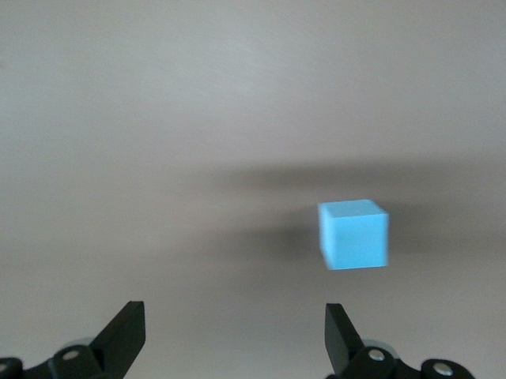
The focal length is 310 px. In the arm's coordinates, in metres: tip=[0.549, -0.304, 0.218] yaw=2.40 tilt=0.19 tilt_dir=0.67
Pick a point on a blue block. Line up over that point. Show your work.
Blue block: at (353, 227)
Going straight down, the gripper lands at: (252, 193)
Error right in the picture: about 0.110 m
Error up in the picture: about -0.021 m
Picture right, in the arm's axes = (cos(yaw), sin(yaw)) = (cos(2.40), sin(2.40)) = (-0.737, 0.675)
Picture up, in the arm's axes = (-sin(yaw), cos(yaw)) = (-0.675, -0.737)
Move = error right * picture right + error up * picture up = 0.110 * (-0.737, 0.675) + (-0.021) * (-0.675, -0.737) = (-0.067, 0.090) m
New position = tip + move = (0.549, -0.304) + (-0.067, 0.090) = (0.482, -0.214) m
Distance to move = sqrt((-0.067)^2 + 0.090^2) = 0.112 m
Already lined up (within 0.02 m)? 0.112 >= 0.02, so no
